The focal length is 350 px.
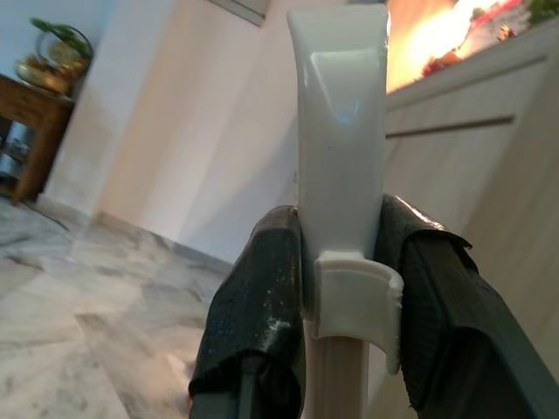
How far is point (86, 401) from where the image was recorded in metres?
1.043

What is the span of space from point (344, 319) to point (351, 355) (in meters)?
0.012

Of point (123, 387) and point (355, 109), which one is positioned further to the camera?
point (123, 387)

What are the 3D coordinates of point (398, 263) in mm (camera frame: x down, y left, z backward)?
(11, -23, -69)

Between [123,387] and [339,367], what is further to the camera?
[123,387]

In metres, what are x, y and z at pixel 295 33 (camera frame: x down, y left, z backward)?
(-0.038, -0.003, -0.079)

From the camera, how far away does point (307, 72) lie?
0.078m

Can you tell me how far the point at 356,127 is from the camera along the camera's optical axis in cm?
7.6

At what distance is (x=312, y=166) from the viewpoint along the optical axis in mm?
79

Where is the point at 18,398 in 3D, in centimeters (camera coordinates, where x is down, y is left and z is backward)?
(52.9, 71.7, -97.0)

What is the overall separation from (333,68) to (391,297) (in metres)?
0.049

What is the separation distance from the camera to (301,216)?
0.081m

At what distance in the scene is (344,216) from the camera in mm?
79

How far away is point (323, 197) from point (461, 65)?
0.954 metres

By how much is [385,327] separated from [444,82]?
3.212ft

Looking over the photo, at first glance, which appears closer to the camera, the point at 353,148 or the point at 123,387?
the point at 353,148

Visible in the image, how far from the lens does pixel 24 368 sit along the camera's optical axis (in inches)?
41.80

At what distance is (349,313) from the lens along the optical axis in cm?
7.3

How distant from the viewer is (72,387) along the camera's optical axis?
107.2 centimetres
